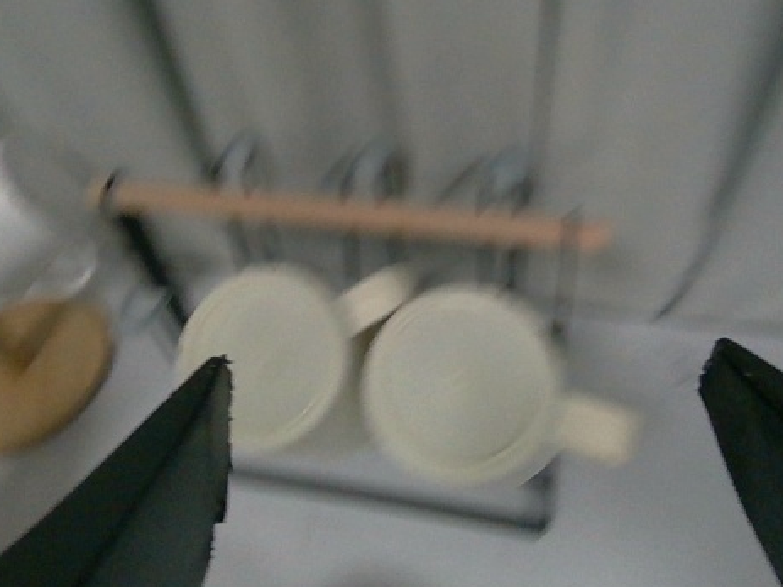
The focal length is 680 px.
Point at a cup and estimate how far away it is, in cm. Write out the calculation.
Position in the image: (470, 405)
Endpoints: (395, 315), (542, 467)
Size in pixels = √((542 − 395)² + (467 − 315)²) = 211 px
Physical size ≈ 7.9 cm
Distance = focal length × physical size / size in pixels = 680 × 7.9 / 211 = 25.5 cm
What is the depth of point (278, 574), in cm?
36.5
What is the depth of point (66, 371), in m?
0.47
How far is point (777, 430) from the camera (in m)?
0.08
